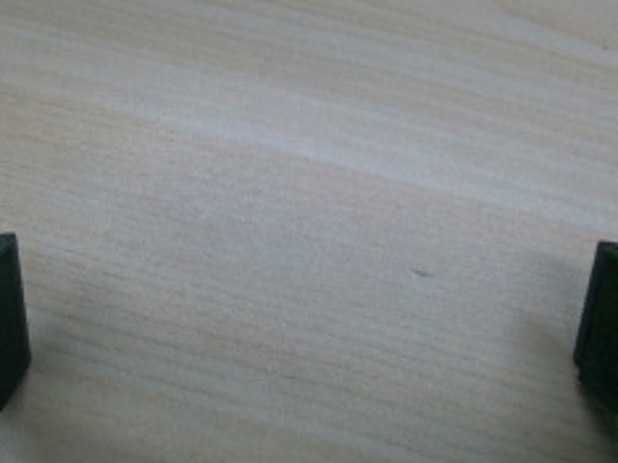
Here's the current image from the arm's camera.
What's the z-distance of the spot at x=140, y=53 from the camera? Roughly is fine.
6 centimetres.
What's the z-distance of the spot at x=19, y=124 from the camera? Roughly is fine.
6 centimetres.
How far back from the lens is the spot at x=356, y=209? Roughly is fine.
6 centimetres.
